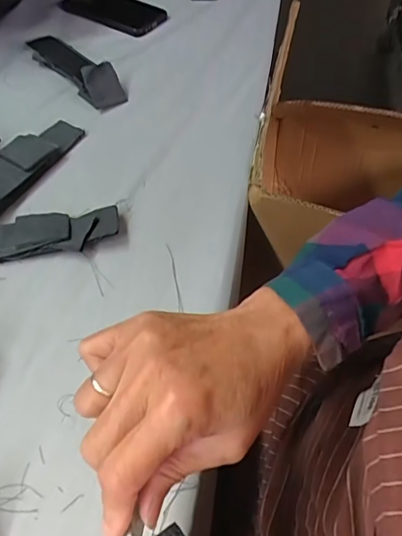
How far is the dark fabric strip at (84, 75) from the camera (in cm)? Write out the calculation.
Opposite edges: (43, 36), (124, 103)
Physical size: about 13.9 cm
Size in pixels = sqrt((124 - 43)^2 + (103 - 36)^2) = 105 px
Focal length: about 460 px
Depth = focal length * physical size / size in pixels = 460 * 13.9 / 105 = 60.9 cm
